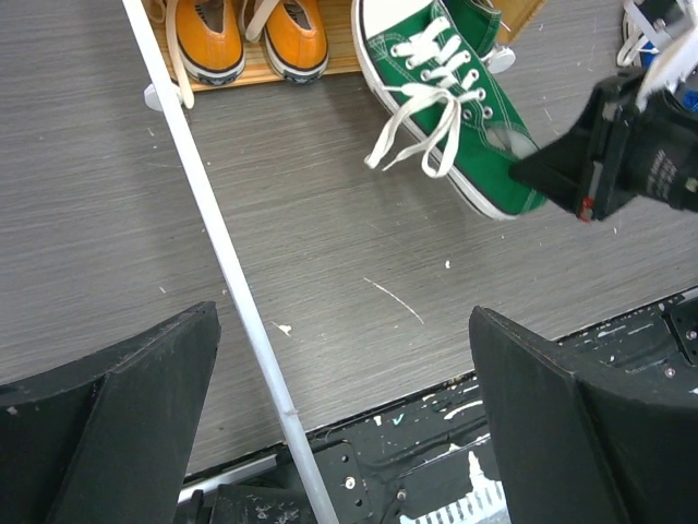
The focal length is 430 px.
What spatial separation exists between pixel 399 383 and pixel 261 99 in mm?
339

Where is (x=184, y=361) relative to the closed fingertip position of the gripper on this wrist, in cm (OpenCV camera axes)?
(-4.3, 1.0, -3.3)

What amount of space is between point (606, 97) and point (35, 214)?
48.4cm

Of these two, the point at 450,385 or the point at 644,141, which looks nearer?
the point at 644,141

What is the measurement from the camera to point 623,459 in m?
0.068

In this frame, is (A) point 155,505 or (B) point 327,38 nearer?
(A) point 155,505

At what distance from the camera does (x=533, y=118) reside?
1.788 feet

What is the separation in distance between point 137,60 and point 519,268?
479 mm

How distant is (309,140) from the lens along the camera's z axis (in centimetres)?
47.3

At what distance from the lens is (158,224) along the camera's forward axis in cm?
41.9

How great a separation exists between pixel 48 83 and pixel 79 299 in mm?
226

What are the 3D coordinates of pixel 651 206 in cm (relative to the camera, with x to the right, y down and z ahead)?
(39.5, -7.4, 55.2)

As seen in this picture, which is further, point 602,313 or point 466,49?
point 602,313

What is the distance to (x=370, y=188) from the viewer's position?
1.557ft

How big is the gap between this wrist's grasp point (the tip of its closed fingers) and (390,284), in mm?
308

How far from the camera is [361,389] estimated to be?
16.62 inches

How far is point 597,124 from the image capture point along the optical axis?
0.292m

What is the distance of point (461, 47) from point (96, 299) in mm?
411

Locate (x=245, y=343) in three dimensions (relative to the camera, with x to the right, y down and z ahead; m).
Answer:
(-0.099, 0.076, 0.410)

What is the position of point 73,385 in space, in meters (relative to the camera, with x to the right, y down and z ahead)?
(-0.048, 0.021, 0.074)

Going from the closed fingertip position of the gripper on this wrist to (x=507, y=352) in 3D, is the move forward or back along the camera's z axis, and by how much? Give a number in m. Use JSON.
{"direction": "back", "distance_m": 0.034}

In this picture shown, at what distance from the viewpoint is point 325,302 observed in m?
0.435

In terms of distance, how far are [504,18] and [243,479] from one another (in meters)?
0.566

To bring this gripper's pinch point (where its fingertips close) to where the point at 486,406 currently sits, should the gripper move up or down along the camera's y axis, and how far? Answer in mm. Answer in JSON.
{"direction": "down", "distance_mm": 27}

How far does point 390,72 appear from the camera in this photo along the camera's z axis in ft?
1.249

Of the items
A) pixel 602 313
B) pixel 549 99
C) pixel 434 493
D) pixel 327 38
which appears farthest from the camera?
pixel 549 99

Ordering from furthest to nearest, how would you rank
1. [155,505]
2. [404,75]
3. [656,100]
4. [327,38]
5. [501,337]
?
[327,38] > [404,75] > [656,100] > [501,337] > [155,505]
